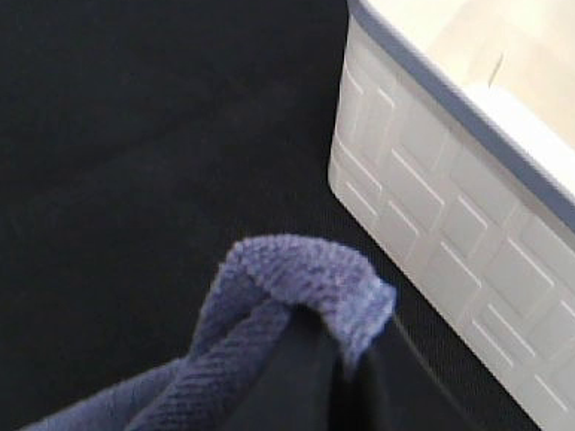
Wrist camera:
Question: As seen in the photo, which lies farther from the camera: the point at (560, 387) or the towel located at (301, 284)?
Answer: The point at (560, 387).

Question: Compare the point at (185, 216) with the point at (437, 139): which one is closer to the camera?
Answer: The point at (437, 139).

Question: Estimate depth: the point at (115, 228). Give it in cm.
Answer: Approx. 55.6 cm.

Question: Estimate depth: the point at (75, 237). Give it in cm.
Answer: Approx. 54.8 cm.

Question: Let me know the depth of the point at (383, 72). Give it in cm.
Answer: Approx. 44.9 cm.

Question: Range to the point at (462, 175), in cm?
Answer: Approx. 43.3 cm.

